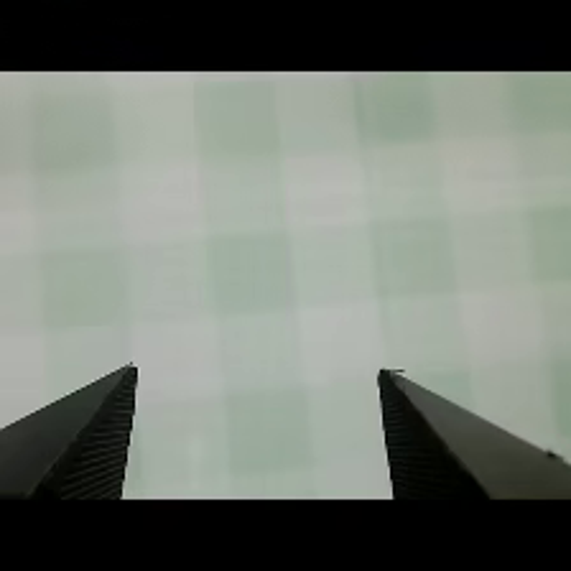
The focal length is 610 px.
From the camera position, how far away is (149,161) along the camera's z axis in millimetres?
289

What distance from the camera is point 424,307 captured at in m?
0.293

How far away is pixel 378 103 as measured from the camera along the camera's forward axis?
29.5cm

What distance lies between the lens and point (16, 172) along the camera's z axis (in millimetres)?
285

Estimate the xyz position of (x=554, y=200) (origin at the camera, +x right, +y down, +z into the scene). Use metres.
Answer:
(0.140, -0.046, 0.297)

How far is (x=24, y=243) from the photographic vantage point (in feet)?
0.931

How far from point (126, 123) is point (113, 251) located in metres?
0.061

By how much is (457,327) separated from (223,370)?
11.4 centimetres

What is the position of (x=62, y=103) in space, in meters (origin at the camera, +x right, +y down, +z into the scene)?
(-0.096, -0.091, 0.288)

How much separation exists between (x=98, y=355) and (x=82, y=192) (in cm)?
7.7

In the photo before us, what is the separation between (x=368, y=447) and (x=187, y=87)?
0.627 feet

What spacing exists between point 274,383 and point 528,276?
0.437 ft

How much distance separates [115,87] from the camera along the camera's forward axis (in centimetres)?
29.0

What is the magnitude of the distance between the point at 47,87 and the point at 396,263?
0.185 m

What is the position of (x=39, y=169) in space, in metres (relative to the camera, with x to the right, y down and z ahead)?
(-0.106, -0.059, 0.286)

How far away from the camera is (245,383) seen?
0.287m

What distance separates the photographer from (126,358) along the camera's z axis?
0.932 feet

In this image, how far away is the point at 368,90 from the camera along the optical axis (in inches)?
11.65
